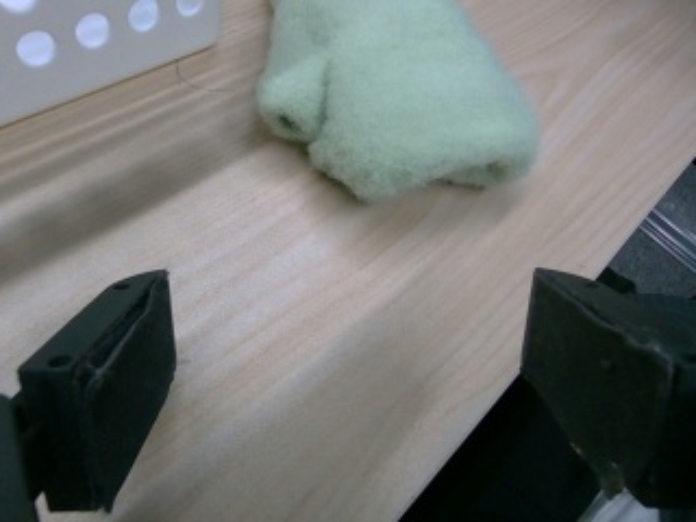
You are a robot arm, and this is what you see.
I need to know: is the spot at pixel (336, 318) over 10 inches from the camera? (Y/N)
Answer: N
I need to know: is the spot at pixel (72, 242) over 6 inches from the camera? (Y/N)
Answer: N
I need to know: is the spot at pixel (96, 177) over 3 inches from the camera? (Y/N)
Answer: Y
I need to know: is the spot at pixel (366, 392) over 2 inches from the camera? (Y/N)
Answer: Y
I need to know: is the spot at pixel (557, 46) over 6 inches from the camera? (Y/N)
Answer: Y
